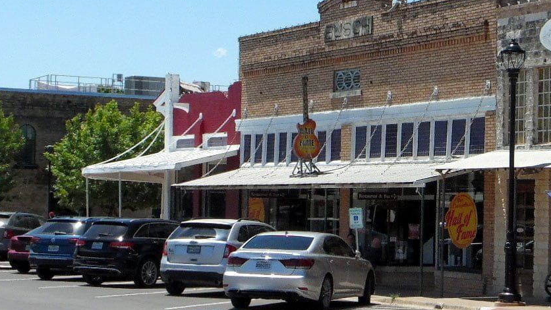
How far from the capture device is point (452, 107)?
28.9 metres

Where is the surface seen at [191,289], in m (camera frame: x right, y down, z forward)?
(-1.99, 3.19, 30.06)

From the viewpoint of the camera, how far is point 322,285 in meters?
23.3

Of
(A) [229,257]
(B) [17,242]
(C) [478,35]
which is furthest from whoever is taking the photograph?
(B) [17,242]

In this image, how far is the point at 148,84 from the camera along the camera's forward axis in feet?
226

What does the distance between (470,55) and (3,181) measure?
31.2 meters

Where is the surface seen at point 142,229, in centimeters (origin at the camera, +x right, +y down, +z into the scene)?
(-312, 175, 2995)

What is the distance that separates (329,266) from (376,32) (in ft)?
32.2

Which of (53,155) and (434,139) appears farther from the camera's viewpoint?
(53,155)

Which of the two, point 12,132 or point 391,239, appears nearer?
point 391,239

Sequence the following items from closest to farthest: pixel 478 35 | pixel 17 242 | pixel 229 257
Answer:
pixel 229 257
pixel 478 35
pixel 17 242

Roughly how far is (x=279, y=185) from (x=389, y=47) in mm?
4432

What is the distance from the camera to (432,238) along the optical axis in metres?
29.5

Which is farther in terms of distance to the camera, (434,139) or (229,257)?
(434,139)

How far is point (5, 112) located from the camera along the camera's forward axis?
6233 cm

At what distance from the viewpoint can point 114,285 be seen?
1205 inches

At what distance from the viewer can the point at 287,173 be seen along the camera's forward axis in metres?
33.9

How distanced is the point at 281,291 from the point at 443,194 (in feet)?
23.2

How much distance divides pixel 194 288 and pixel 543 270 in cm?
873

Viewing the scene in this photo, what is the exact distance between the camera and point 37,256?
31.1m

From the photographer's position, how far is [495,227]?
27.1 metres

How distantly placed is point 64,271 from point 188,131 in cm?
1258

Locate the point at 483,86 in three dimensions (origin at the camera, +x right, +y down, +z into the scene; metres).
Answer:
(4.70, -1.56, 28.09)
